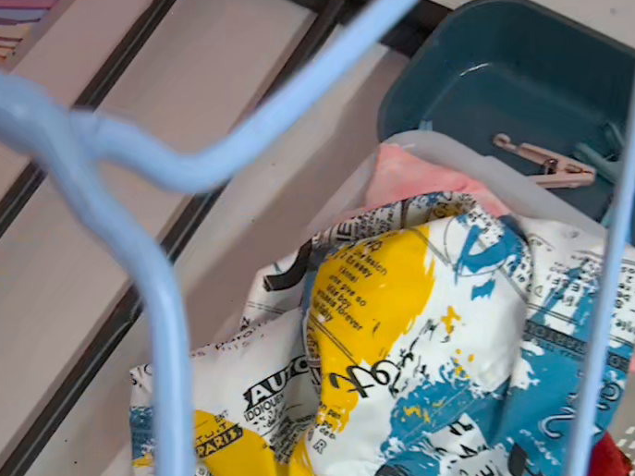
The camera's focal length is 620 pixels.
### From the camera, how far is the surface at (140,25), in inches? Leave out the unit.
23.5

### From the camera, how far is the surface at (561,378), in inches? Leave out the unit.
12.2

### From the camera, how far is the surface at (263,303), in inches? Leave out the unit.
15.5

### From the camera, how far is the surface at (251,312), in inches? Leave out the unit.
15.4

